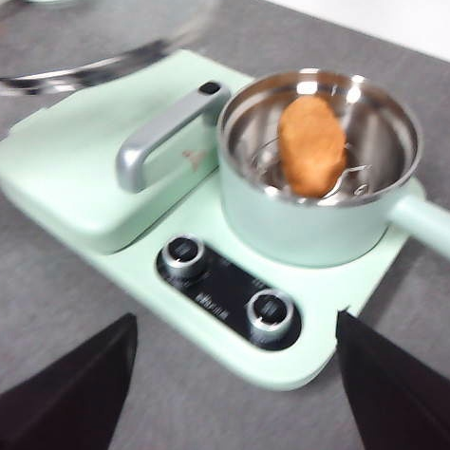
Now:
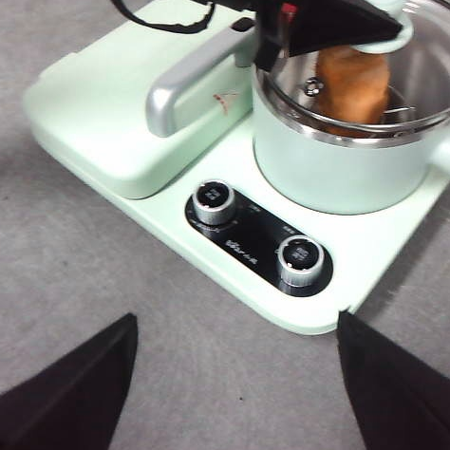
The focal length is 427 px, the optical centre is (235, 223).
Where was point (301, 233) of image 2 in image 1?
[270, 286]
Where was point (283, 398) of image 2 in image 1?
out of view
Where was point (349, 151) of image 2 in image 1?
[312, 212]
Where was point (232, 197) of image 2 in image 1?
[202, 252]
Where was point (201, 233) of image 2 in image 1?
[172, 286]
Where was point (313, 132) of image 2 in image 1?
[276, 195]
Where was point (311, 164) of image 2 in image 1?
[278, 222]
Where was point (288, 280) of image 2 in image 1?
[258, 335]
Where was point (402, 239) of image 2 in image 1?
[366, 293]
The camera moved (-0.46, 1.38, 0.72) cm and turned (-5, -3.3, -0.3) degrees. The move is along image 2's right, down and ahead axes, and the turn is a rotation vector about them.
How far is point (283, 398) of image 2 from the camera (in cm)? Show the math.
In image 1: out of view, so can't triangulate
Depth by eye ≈ 32.7 cm
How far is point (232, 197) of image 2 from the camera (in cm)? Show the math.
In image 1: (202, 252)
Lens distortion: small
With the camera's turn undone = (202, 252) rotated by (5, 3.3, 0.3) degrees = (227, 215)
Disparity in y = 215 − 197 = 18 px
Pixels from centre = 215 − 223 = -8 px
Depth = (focal length × move down − pixels from centre × move ahead) ÷ disparity = (427 × 1.38 − (-8) × 0.72) ÷ 18 = (589.26 − (-5.76)) ÷ 18 = 595.02 ÷ 18 = 33.1 cm
